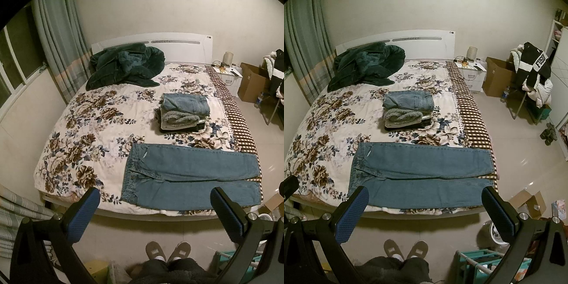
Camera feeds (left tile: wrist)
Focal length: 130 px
| nearest to cam (point (120, 154)|the green blanket seen at (125, 65)) | Point (120, 154) |
| the jeans seen at (188, 175) range from camera | 0.730 m |
| camera-to-bed seen at (50, 166) distance | 0.922 m |
| true distance the jeans seen at (188, 175) to the bed seen at (50, 166) | 1.056 m |
| camera depth of point (257, 103) | 1.643 m |
